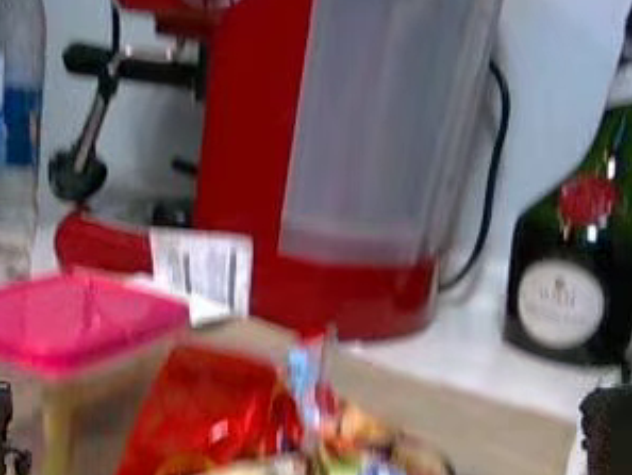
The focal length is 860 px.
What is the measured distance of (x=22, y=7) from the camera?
34.2 cm

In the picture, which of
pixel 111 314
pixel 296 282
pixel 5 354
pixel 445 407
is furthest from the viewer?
pixel 296 282

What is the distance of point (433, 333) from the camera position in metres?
0.58

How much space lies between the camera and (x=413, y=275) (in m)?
0.55

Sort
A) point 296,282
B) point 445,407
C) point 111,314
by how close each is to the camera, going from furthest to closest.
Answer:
point 296,282 → point 445,407 → point 111,314

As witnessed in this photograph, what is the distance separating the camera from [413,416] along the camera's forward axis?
41.9 centimetres

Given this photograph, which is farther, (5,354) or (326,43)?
(326,43)

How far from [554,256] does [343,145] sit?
0.499 feet

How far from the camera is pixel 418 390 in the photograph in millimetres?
460

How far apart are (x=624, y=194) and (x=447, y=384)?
167 mm

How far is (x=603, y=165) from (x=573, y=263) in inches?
2.52

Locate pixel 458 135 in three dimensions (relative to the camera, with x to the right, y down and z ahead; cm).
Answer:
(8.7, -6.2, 55.5)

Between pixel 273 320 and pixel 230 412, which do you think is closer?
pixel 230 412

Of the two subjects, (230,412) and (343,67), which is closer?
(230,412)

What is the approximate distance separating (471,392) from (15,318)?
0.912ft

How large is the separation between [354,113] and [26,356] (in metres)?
0.30

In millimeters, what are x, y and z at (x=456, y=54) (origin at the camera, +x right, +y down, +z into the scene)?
(82, -108, 533)

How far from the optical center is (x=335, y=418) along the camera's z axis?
0.936 ft

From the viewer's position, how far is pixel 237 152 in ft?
1.70

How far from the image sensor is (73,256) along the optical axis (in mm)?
571

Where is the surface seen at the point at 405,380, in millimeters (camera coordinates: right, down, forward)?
(48, 78, 472)

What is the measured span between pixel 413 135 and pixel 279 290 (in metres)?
0.12

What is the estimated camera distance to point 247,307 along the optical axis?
520mm
